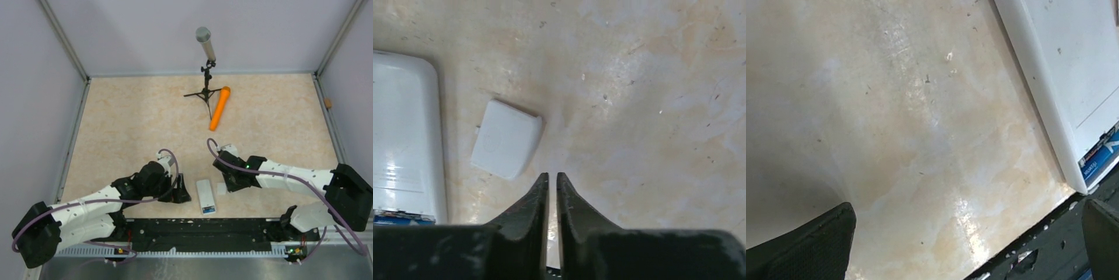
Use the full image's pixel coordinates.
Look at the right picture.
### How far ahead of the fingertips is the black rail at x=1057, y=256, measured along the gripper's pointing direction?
Around 2.9 cm forward.

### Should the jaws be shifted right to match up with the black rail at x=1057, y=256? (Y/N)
Y

